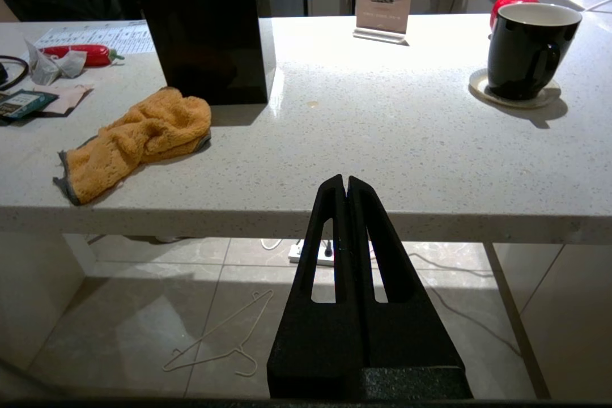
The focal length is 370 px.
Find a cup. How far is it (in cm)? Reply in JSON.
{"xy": [528, 47], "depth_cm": 42.2}
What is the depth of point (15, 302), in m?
1.018
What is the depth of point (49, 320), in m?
1.129
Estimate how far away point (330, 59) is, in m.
0.584
